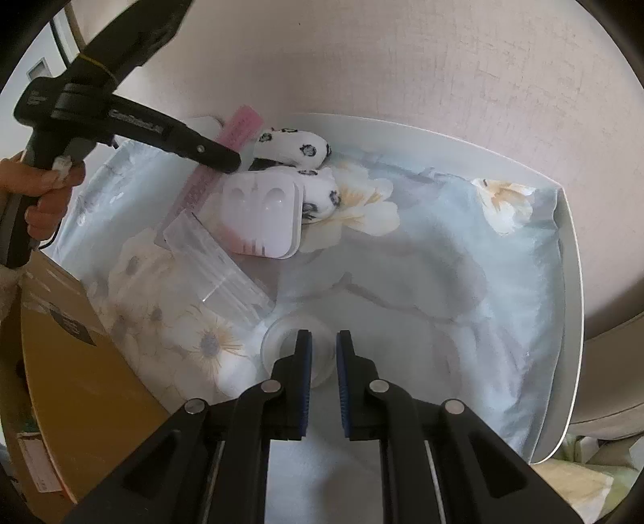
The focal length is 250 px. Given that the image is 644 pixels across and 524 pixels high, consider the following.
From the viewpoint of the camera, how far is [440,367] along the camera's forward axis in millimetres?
114

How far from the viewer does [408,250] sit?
5.89 inches

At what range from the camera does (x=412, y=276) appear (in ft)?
0.463

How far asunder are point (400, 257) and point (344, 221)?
0.046 meters

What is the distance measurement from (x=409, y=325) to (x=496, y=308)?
5.7 cm

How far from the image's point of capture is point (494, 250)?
0.138 metres

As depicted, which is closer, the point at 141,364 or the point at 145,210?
the point at 141,364

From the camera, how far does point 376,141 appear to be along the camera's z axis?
0.182m

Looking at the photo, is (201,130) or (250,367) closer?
(250,367)

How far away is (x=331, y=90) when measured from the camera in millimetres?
161

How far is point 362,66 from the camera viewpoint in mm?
132

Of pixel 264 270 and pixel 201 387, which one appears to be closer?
pixel 201 387

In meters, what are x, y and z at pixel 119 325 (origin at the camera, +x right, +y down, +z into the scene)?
(-0.176, 0.044, 0.160)

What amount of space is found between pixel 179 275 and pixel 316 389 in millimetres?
134

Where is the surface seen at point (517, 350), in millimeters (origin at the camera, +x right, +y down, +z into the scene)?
(114, 44, 106)

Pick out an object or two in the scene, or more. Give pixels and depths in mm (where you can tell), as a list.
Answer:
- yellow-brown cardboard box (73, 371)
- socks (294, 145): 176 mm
- clear plastic packet (217, 266)
- white moulded plastic tray (262, 214): 150 mm
- pale blue floral cloth (443, 282): 136 mm
- pink box (238, 129): 149 mm

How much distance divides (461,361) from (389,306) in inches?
2.07

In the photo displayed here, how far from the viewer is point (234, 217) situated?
15.0 centimetres
